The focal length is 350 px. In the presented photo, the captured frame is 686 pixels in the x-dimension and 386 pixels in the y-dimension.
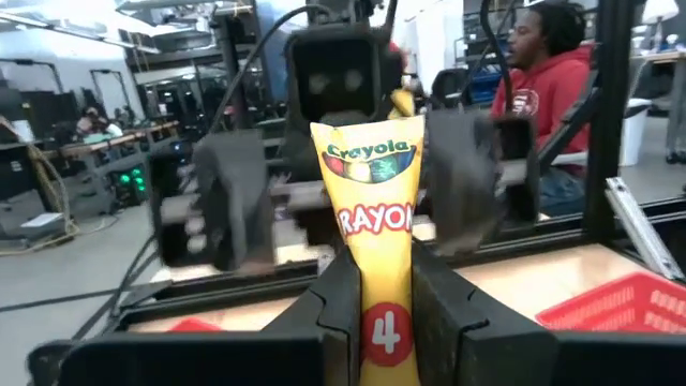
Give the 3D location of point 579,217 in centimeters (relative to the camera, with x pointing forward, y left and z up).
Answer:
(56.9, -38.6, -3.5)

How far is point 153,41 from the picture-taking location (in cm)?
421.4

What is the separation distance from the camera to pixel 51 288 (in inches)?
95.26

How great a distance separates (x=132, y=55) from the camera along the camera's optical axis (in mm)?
4221

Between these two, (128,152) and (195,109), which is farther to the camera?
(195,109)

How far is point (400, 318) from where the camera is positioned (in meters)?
0.09

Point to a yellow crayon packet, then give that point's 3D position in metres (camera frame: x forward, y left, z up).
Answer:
[375, 204], at (0.092, -0.008, -0.002)

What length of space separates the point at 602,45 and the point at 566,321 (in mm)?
356

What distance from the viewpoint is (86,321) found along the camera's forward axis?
6.643 ft

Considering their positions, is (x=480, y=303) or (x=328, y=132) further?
(x=328, y=132)

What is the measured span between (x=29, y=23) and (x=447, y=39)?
14.675 feet

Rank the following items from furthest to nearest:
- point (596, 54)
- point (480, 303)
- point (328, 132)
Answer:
1. point (596, 54)
2. point (328, 132)
3. point (480, 303)

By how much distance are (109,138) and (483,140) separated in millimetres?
4478

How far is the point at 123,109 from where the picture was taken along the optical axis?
4214 millimetres

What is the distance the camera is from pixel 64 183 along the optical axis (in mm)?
3604

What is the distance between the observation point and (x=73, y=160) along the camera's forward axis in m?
3.64

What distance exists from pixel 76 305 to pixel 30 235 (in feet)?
5.54

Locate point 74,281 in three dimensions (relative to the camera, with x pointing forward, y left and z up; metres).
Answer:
(2.479, 1.958, -0.616)
